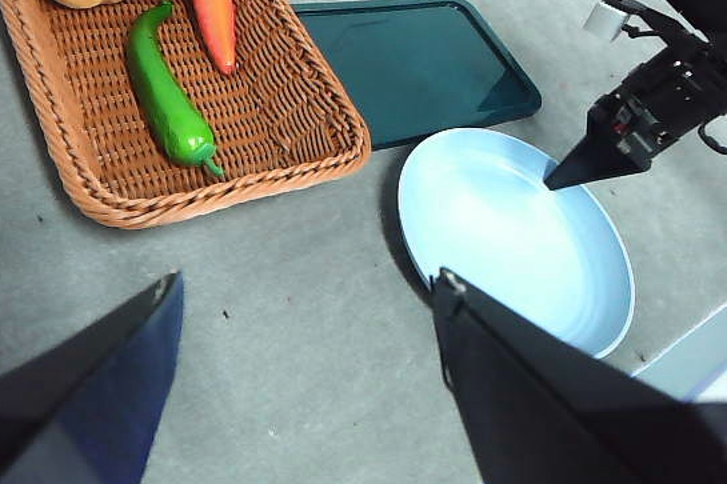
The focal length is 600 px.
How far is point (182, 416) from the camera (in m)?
0.319
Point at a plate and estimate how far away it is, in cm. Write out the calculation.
Position in the image: (514, 234)
Endpoints: (399, 182), (633, 279)
Span in the image = √((633 - 399)² + (279 - 182)²) = 253 px
Real span ≈ 19.1 cm
Distance from the camera = focal length × real span / span in the image = 600 × 19.1 / 253 = 45.3 cm
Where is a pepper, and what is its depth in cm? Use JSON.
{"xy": [166, 92], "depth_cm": 39.0}
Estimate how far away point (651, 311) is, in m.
0.487
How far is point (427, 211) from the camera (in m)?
0.463
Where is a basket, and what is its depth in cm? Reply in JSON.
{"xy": [314, 74], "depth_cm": 43.0}
